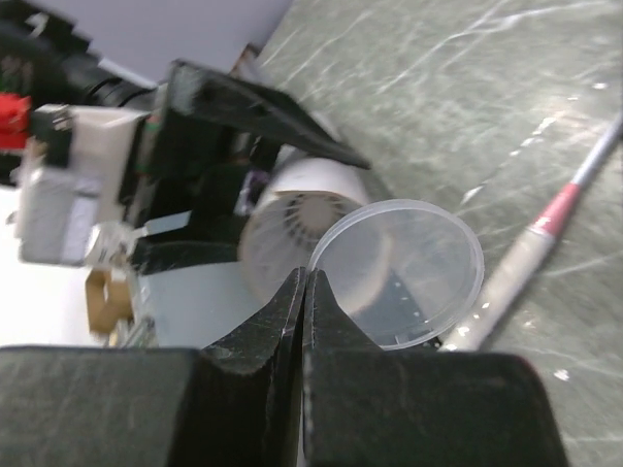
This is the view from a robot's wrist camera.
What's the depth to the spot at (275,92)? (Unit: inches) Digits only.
10.2

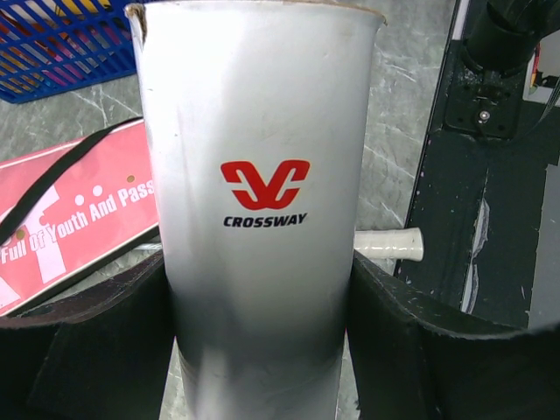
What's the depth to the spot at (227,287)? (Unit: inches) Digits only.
3.6

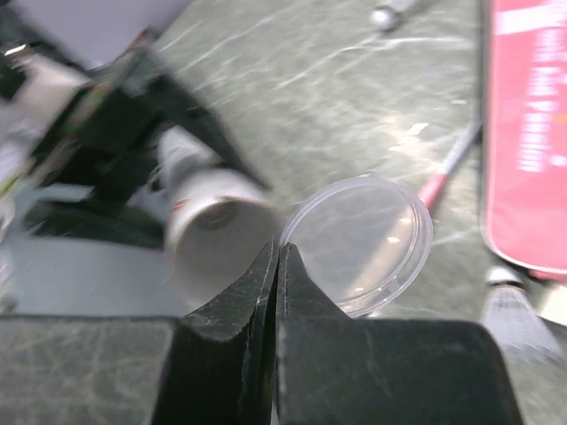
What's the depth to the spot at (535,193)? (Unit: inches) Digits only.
12.5

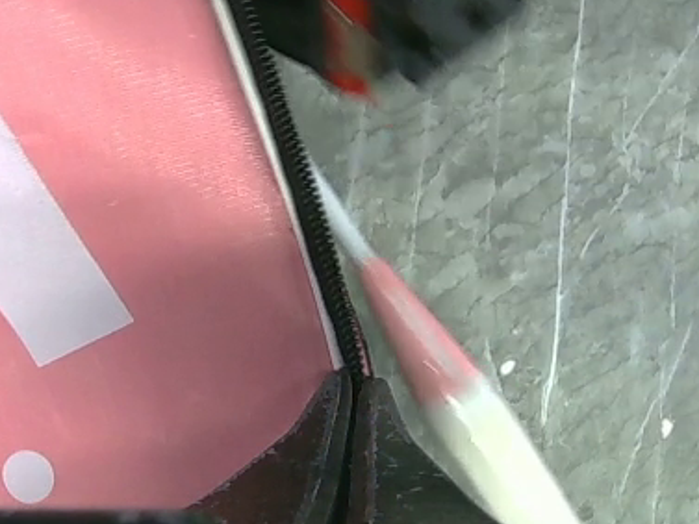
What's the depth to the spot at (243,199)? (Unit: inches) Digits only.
8.0

